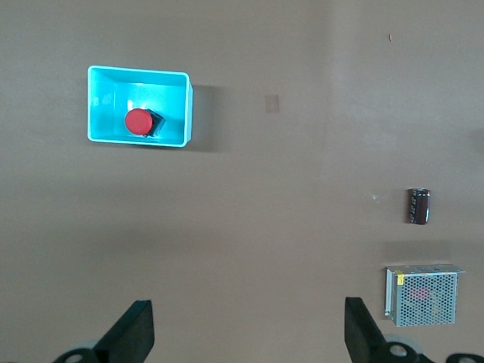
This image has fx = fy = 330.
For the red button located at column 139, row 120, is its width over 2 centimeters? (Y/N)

Y.

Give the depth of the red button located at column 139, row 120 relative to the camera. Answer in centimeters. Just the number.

47

